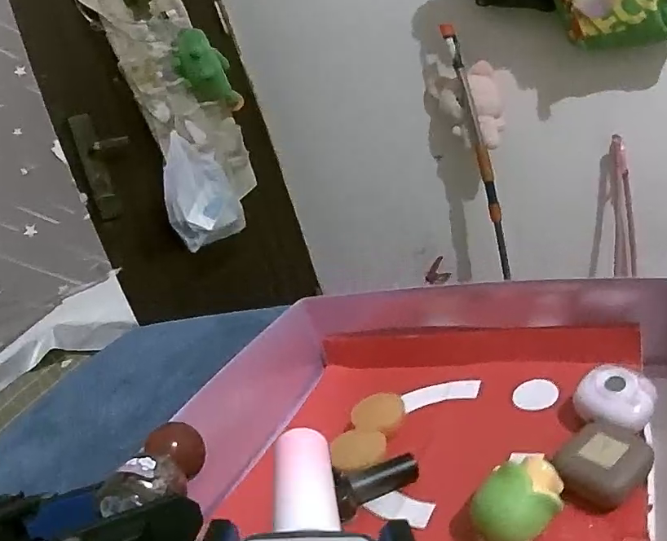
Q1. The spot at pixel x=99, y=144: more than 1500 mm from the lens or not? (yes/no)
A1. No

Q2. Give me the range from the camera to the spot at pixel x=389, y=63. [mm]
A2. 1449 mm.

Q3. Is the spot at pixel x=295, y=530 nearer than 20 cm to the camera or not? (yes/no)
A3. Yes

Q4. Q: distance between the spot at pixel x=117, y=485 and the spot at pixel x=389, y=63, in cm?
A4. 150.3 cm

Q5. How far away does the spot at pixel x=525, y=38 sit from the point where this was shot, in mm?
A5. Around 1250 mm.

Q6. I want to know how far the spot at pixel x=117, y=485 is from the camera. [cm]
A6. I'd say 15.3 cm.

